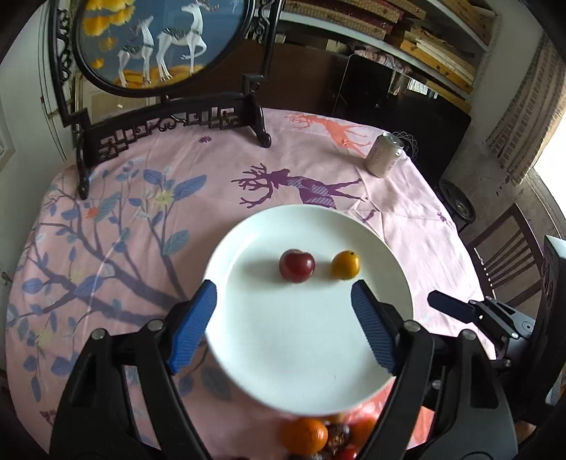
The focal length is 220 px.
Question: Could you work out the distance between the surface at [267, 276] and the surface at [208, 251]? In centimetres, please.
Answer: Roughly 8 cm.

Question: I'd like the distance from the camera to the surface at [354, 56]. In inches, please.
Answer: 30 in.

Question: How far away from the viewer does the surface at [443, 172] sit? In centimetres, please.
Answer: 124 cm or so.

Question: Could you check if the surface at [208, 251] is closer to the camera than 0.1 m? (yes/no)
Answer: no

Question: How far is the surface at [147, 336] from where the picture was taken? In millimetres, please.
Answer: Estimated at 64 mm.

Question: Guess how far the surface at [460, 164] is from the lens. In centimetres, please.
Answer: 111 cm.

